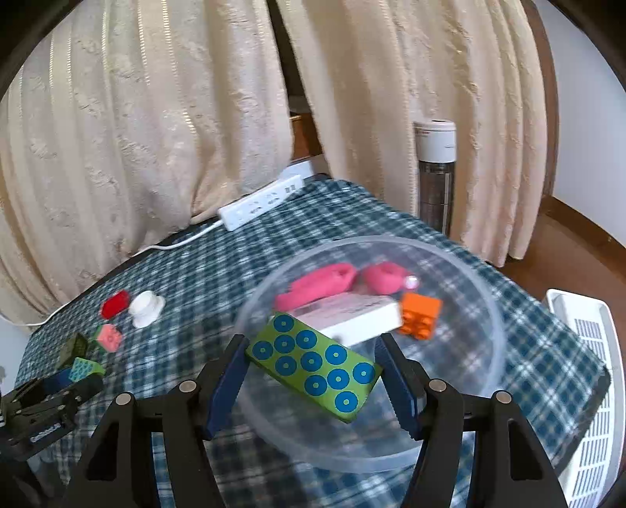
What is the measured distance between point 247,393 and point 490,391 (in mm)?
167

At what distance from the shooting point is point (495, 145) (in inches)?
24.63

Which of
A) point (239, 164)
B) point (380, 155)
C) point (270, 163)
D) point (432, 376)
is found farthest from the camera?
point (380, 155)

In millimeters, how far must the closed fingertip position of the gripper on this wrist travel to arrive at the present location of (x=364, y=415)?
79

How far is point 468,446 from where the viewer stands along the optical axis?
109mm

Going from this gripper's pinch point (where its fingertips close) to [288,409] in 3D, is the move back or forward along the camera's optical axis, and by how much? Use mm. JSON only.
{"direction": "forward", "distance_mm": 40}

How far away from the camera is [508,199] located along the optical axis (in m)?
0.800

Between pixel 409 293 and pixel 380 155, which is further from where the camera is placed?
pixel 380 155

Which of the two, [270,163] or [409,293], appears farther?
[270,163]

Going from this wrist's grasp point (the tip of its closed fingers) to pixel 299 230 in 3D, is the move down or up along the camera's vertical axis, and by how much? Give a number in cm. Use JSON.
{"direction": "up", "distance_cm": 10.7}

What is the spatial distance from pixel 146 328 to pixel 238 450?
233mm

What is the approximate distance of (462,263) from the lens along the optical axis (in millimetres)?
200

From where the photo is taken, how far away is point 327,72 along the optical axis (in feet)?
1.315

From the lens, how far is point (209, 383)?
77mm

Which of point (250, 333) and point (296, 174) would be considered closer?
point (250, 333)

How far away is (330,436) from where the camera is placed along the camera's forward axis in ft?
0.480

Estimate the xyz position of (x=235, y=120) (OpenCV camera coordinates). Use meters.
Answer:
(-0.133, -0.261, 0.329)

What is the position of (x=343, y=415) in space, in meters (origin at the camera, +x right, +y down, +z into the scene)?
(0.012, 0.059, 0.088)

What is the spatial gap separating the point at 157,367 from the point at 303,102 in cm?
59.3

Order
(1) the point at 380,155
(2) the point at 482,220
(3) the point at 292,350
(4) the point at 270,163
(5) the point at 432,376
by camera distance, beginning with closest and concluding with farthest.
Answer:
1. (3) the point at 292,350
2. (5) the point at 432,376
3. (4) the point at 270,163
4. (1) the point at 380,155
5. (2) the point at 482,220

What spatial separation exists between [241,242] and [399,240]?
0.257 m

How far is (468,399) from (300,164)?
585 mm

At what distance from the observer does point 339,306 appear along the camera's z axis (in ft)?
0.643

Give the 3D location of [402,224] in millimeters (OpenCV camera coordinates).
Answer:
(124, -73, 322)

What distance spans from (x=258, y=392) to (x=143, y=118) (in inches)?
18.59

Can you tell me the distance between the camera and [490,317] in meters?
0.155

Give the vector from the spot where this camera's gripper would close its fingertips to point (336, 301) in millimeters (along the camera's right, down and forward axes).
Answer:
(17, -14, 77)
